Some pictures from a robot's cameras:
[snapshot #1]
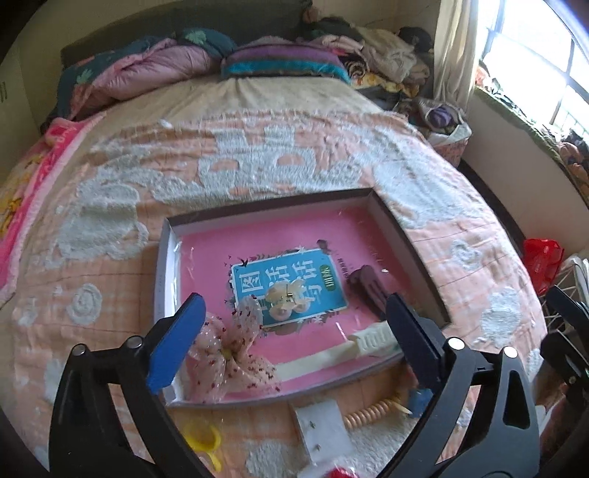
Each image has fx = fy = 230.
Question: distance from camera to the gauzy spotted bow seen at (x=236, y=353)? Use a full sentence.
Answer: Along the camera's viewing axis, the gauzy spotted bow seen at (x=236, y=353) is 18.5 centimetres out.

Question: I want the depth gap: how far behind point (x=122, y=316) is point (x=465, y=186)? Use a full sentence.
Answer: The distance from the camera to point (x=465, y=186) exceeds that to point (x=122, y=316) by 22.5 centimetres.

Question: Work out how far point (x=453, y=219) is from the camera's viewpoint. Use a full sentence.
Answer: In this image, the depth of point (x=453, y=219) is roughly 35.3 centimetres.

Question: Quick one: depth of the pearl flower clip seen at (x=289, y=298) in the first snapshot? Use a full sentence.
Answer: The pearl flower clip seen at (x=289, y=298) in the first snapshot appears at a camera distance of 22.0 centimetres.

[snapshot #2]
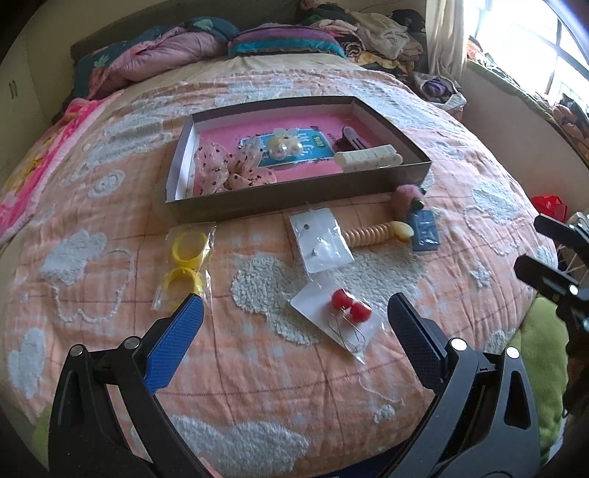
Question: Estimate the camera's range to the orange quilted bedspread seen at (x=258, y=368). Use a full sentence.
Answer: The orange quilted bedspread seen at (x=258, y=368) appears at a camera distance of 14.6 centimetres.

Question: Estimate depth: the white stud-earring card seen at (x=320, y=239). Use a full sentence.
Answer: The distance from the camera to the white stud-earring card seen at (x=320, y=239) is 19.4 centimetres.

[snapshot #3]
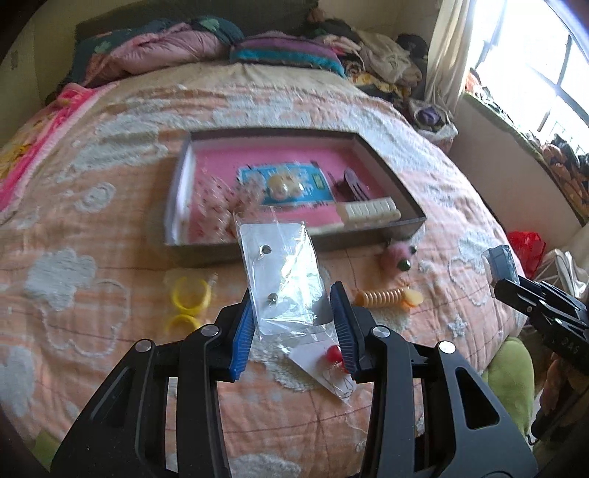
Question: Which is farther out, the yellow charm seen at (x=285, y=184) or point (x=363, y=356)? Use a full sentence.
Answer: In terms of distance to the camera, between the yellow charm seen at (x=285, y=184) and point (x=363, y=356) the larger belongs to the yellow charm seen at (x=285, y=184).

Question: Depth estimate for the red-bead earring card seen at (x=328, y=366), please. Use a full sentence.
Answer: The depth of the red-bead earring card seen at (x=328, y=366) is 17.1 centimetres.

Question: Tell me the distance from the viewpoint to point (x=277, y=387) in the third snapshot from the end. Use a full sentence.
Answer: Measured from the camera, point (x=277, y=387) in the third snapshot from the end is 16.6 centimetres away.

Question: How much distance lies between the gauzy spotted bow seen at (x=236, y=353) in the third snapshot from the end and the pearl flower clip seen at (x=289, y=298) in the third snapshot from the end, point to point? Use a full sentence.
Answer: Between the gauzy spotted bow seen at (x=236, y=353) in the third snapshot from the end and the pearl flower clip seen at (x=289, y=298) in the third snapshot from the end, the distance is 7.6 centimetres.

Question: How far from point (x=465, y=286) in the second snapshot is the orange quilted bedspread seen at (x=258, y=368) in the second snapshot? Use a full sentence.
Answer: Between the orange quilted bedspread seen at (x=258, y=368) in the second snapshot and point (x=465, y=286) in the second snapshot, the distance is 21.4 centimetres.

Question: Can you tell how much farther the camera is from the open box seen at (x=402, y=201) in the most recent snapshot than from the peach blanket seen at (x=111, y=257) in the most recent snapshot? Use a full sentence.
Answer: Relative to the camera, the open box seen at (x=402, y=201) in the most recent snapshot is deeper than the peach blanket seen at (x=111, y=257) in the most recent snapshot by 11.0 centimetres.

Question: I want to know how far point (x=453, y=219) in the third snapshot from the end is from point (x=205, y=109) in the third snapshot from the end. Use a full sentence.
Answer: Point (x=453, y=219) in the third snapshot from the end and point (x=205, y=109) in the third snapshot from the end sit about 70.8 centimetres from each other.

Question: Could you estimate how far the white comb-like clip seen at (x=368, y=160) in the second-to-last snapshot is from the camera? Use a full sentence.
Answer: The z-distance from the camera to the white comb-like clip seen at (x=368, y=160) in the second-to-last snapshot is 22.6 centimetres.

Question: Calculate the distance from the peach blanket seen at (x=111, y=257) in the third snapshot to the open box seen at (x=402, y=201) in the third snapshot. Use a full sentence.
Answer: The distance separating the peach blanket seen at (x=111, y=257) in the third snapshot and the open box seen at (x=402, y=201) in the third snapshot is roughly 38.4 centimetres.

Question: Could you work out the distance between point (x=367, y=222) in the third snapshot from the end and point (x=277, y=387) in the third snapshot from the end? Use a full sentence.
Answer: distance from point (x=367, y=222) in the third snapshot from the end to point (x=277, y=387) in the third snapshot from the end is roughly 25.3 centimetres

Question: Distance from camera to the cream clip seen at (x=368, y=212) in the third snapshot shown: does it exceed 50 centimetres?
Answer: No

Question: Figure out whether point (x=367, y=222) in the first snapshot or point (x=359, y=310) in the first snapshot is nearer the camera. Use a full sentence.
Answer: Of point (x=359, y=310) in the first snapshot and point (x=367, y=222) in the first snapshot, the shallower in depth is point (x=359, y=310) in the first snapshot.

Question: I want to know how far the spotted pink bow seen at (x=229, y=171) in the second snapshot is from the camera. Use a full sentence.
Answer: From the lens, the spotted pink bow seen at (x=229, y=171) in the second snapshot is about 23.8 centimetres away.

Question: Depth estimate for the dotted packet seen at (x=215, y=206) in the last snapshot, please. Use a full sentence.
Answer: The estimated depth of the dotted packet seen at (x=215, y=206) in the last snapshot from the camera is 22.9 centimetres.

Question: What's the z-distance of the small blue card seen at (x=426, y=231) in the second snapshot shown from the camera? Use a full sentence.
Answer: The z-distance from the camera to the small blue card seen at (x=426, y=231) in the second snapshot shown is 19.9 centimetres.

